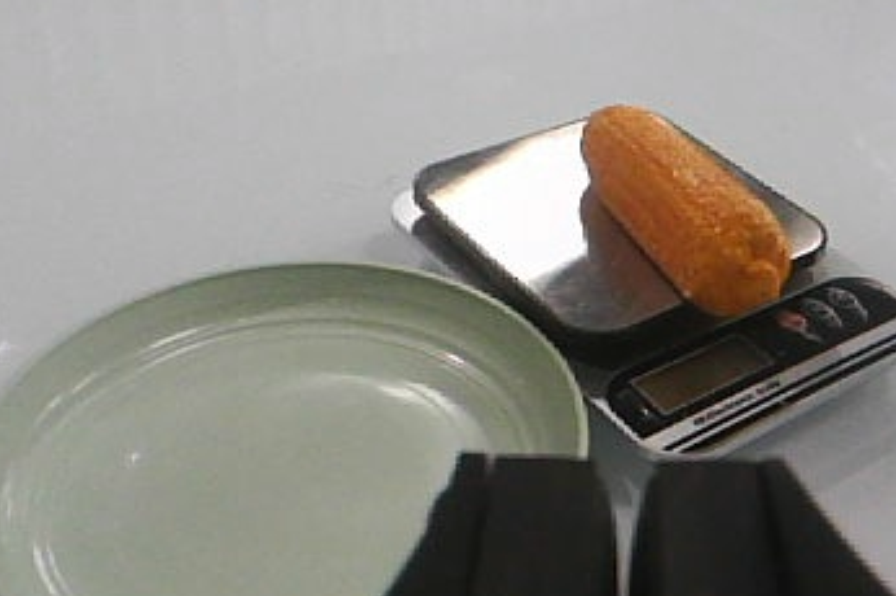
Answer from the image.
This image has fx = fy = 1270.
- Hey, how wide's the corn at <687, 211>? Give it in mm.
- 46 mm
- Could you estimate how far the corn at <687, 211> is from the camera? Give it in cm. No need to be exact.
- 48 cm
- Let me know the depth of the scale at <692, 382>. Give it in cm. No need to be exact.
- 47 cm
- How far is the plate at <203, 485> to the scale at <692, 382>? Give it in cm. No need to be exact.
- 17 cm
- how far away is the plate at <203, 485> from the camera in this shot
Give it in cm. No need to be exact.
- 43 cm
